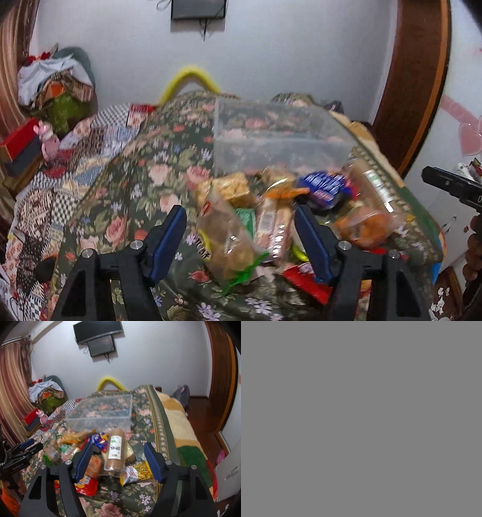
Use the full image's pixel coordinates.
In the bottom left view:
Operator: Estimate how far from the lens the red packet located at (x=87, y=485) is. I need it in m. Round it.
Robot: 0.15 meters
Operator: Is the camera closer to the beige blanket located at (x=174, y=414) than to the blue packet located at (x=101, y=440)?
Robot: no
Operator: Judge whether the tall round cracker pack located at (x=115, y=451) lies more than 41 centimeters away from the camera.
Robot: no
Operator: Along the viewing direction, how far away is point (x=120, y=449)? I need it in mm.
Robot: 192 millimeters
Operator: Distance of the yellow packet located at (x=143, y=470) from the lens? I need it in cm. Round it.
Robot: 18 centimeters
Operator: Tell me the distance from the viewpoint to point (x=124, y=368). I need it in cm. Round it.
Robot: 129 centimeters
